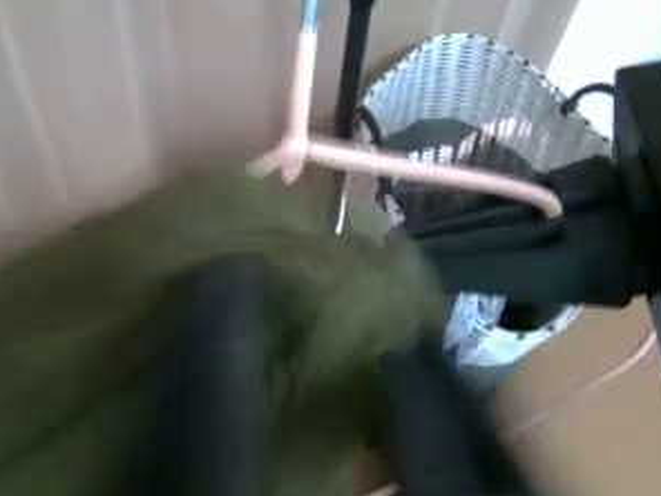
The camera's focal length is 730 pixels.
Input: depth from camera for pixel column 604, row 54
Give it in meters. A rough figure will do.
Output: 1.57 meters.
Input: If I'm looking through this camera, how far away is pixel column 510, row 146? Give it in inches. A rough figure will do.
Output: 49 inches.
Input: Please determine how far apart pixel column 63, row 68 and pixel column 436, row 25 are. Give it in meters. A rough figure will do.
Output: 0.66 meters.
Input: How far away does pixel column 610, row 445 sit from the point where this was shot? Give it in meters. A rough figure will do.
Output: 1.37 meters.
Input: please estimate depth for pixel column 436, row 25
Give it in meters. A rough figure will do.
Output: 1.25 meters.
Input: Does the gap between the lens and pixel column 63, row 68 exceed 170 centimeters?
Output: No.
